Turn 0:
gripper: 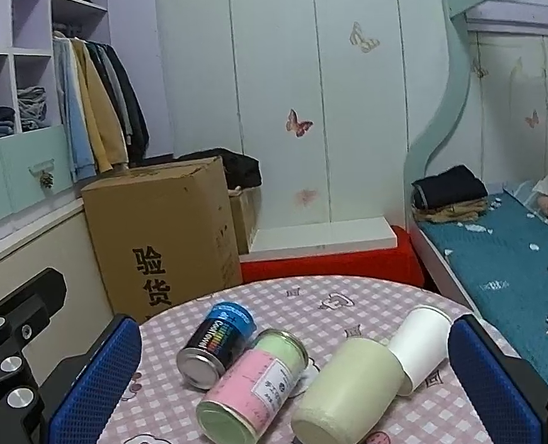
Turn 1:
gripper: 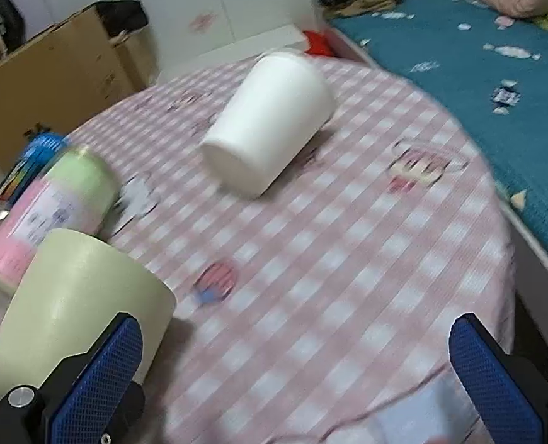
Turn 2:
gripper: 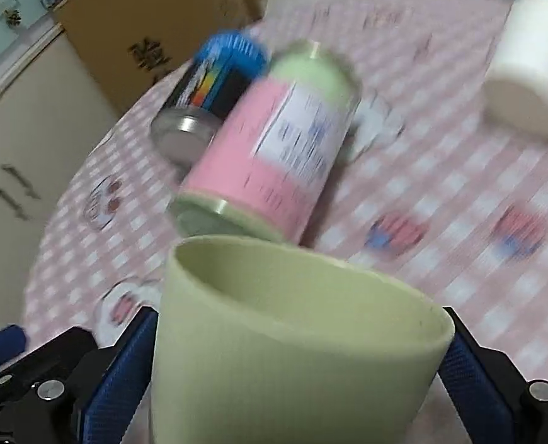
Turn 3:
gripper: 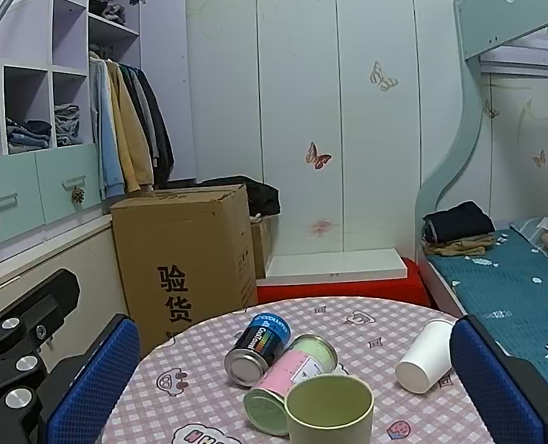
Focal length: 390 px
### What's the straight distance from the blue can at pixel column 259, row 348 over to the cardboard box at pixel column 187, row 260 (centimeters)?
approx. 86.5 cm

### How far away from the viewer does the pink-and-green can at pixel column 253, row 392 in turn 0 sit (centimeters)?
approx. 34.5 cm

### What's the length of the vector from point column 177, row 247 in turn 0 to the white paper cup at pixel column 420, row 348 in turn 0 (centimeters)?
approx. 98.6 cm

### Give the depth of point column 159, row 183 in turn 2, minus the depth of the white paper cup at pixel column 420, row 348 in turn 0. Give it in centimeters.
-6.2 cm

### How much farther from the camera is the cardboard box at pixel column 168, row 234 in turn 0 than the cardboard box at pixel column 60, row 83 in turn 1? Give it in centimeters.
30.7 cm

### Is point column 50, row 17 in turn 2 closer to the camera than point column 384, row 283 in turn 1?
no

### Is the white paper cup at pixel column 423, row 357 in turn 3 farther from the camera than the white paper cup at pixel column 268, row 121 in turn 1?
yes

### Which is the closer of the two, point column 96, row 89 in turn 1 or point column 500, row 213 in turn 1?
point column 500, row 213 in turn 1

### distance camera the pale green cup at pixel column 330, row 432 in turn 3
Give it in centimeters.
approx. 28.2 cm

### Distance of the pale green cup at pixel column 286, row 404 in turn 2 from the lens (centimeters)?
approx. 6.3 cm

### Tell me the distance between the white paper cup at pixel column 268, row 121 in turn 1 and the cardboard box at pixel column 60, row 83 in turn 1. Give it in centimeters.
approx. 95.9 cm

